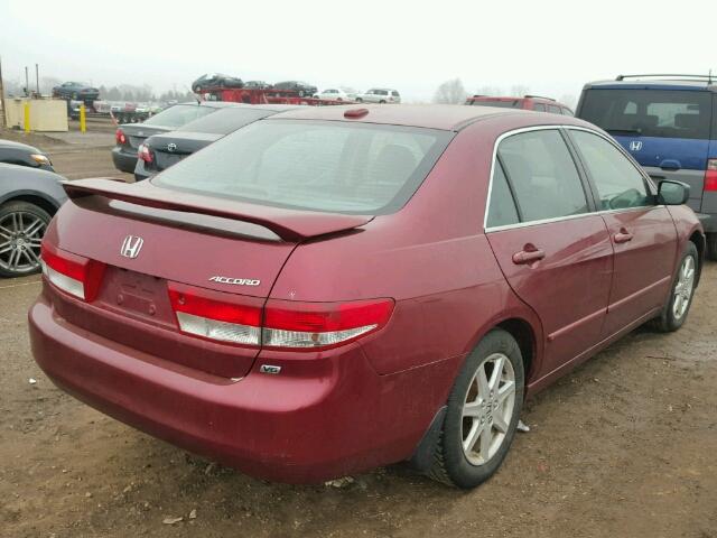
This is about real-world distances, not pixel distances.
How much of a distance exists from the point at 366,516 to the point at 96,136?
2698 cm

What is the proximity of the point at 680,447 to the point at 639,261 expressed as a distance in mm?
1134

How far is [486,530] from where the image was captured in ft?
9.22

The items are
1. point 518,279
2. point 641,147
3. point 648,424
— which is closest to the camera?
point 518,279

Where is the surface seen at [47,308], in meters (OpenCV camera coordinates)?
(-1.30, 0.17, 3.03)

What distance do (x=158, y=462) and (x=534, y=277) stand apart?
6.14ft

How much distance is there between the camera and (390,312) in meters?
2.43

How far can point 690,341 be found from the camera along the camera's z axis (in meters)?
5.21

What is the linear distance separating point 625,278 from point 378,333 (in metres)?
2.22

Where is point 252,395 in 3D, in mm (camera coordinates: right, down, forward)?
(-340, 405, 2320)

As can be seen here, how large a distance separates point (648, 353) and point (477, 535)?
8.77ft

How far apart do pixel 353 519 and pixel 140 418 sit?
0.93 meters

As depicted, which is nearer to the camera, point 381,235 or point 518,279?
point 381,235

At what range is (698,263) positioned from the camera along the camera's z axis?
5.52 meters

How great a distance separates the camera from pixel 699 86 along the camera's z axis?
24.2 feet

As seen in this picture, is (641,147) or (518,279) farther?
(641,147)

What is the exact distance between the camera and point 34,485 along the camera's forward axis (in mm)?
3039

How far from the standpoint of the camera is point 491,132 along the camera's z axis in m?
3.22

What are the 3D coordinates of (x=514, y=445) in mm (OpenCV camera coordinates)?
(764, 862, 3527)

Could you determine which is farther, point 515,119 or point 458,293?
point 515,119

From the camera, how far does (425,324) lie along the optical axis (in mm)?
2551

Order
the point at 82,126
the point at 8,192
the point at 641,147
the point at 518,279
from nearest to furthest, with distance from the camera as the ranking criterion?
the point at 518,279, the point at 8,192, the point at 641,147, the point at 82,126

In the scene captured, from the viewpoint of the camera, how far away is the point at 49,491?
300cm
